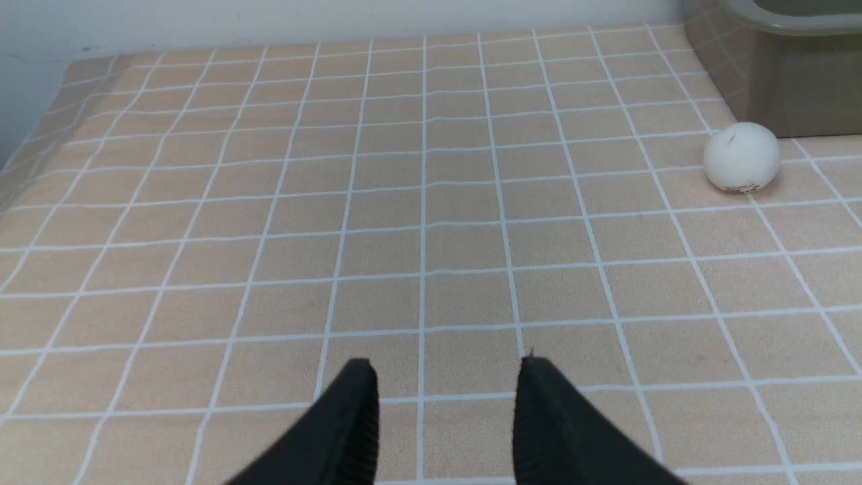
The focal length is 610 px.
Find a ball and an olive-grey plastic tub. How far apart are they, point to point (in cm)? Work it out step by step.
Ball: pixel (743, 150), depth ≈ 34.0 cm
Olive-grey plastic tub: pixel (776, 46), depth ≈ 33.5 cm
Gap across the image ≈ 5.9 cm
Depth gap = 34.0 - 33.5 = 0.5 cm
Total distance = √(gap across the image² + depth gap²) = √(5.9² + 0.5²) = 5.9 cm
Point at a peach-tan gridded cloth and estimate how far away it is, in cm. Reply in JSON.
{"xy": [426, 204], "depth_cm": 37.0}
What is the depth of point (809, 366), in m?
0.27
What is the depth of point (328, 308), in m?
0.31
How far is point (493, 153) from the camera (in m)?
0.41
